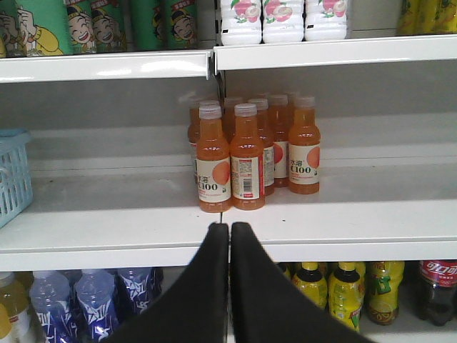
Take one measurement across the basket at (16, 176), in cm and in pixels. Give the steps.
True size ≈ 16.8 cm
Opposite edges: (16, 129), (16, 215)
Apparent size = 215 - 129 = 86 px
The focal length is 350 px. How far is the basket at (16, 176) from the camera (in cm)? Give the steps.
Depth = focal length × true size / apparent size = 350 × 16.8 / 86 = 68.4 cm
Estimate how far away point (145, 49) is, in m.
0.742
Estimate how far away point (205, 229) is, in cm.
60.7
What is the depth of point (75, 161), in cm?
88.8
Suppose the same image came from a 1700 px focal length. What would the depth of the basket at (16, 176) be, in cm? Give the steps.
Depth = focal length × true size / apparent size = 1700 × 16.8 / 86 = 332.1 cm
